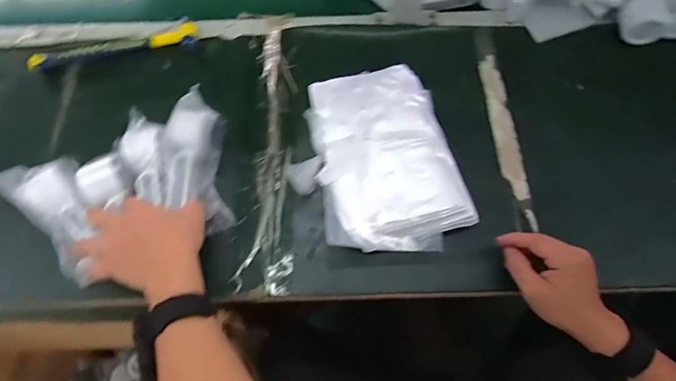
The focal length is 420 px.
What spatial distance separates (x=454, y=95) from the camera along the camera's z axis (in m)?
0.609

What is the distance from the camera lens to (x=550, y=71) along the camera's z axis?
0.683 metres

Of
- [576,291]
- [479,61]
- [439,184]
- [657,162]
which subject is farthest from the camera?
[657,162]

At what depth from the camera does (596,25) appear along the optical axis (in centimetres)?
65.1

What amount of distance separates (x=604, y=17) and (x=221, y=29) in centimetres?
57.2

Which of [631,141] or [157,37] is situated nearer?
[157,37]

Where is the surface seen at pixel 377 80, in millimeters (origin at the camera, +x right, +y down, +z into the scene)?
(53, -147, 566)

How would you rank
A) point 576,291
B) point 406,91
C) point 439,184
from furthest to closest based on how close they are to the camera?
point 406,91, point 439,184, point 576,291

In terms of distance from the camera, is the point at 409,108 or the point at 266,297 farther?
the point at 409,108

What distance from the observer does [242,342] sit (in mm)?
606

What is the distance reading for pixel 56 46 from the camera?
640 millimetres

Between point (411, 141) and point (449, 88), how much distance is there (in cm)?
14.8

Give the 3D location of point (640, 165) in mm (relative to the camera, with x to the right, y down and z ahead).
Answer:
(516, -42, 725)

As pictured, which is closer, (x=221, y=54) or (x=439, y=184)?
(x=439, y=184)

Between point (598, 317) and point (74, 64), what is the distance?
0.751 meters

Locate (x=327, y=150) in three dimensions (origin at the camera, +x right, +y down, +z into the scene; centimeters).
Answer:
(-1.3, -4.9, 51.7)

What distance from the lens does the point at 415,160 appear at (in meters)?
0.512

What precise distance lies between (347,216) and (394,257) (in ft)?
0.235

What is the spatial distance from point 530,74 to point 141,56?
0.623 m

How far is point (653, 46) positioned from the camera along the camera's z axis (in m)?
0.625

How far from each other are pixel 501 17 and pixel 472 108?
0.554 ft

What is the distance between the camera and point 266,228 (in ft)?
1.696

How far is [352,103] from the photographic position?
53.5 cm
